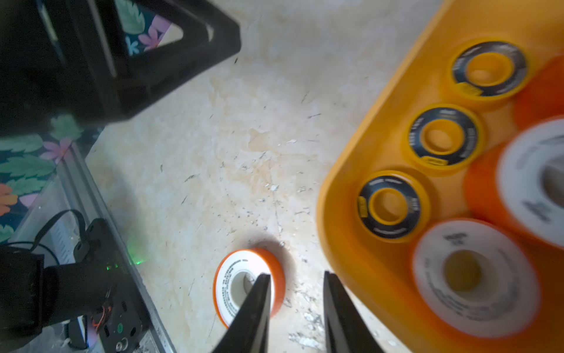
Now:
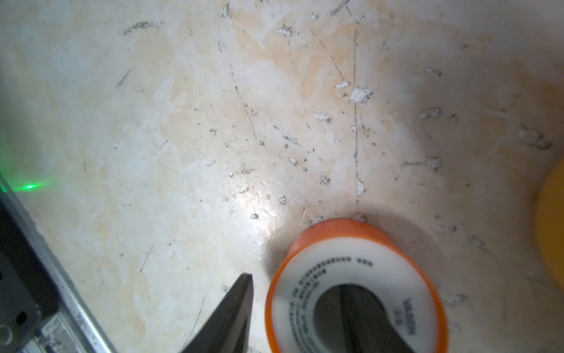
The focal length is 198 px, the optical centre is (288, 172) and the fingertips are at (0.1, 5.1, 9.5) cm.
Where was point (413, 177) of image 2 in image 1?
[300, 219]
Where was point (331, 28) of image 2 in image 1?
[260, 164]
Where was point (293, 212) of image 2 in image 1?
[254, 247]
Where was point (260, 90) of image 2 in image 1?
[236, 193]
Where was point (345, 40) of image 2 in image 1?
[265, 167]
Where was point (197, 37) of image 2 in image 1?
[212, 177]
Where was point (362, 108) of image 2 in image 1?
[275, 192]
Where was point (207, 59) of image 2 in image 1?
[216, 185]
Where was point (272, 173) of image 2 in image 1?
[243, 229]
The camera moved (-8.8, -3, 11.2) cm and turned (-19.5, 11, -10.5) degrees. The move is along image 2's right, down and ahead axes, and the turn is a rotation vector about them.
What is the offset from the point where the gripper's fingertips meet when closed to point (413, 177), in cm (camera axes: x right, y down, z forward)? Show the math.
Match in image 1: (300, 219)
Lens distortion: small
Corrected for the turn = (300, 219) rotated by (19.5, -11, 10.5) degrees = (259, 149)
Disparity in x = 259 - 413 = -154 px
Pixels from centre = 259 - 288 = -29 px
Depth = (focal length × move right - pixels from centre × move ahead) / disparity = (198 × (-8.8) - (-29) × 11.2) / (-154) = (-1742.4 - (-324.8)) / (-154) = -1417.6 / (-154) = 9.2 cm
Right of the camera = (x - centre x) × depth / focal length = (413 - 288) × 9.2 / 198 = 5.8 cm
Down from the camera = (y - centre y) × depth / focal length = (177 - 172) × 9.2 / 198 = 0.2 cm
From the fingertips = (right, down, depth) - fingertips = (5.8, 0.2, 9.2) - (0.1, 5.1, 9.5) = (5.7, -4.9, -0.3) cm
Is that point where the fingertips would close? no
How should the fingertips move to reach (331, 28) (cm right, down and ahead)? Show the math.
Match in image 1: (260, 164)
Lens distortion: small
Corrected for the turn = (260, 164) rotated by (19.5, -11, 10.5) degrees = (224, 81)
Disparity in x = 224 - 331 = -107 px
Pixels from centre = 224 - 288 = -64 px
Depth = (focal length × move right - pixels from centre × move ahead) / disparity = (198 × (-8.8) - (-64) × 11.2) / (-107) = (-1742.4 - (-716.8)) / (-107) = -1025.6 / (-107) = 9.6 cm
Right of the camera ≈ 2.0 cm
Down from the camera ≈ -6.4 cm
From the fingertips = (right, down, depth) - fingertips = (2.0, -6.4, 9.6) - (0.1, 5.1, 9.5) = (1.9, -11.5, 0.1) cm
Is that point where the fingertips would close? no
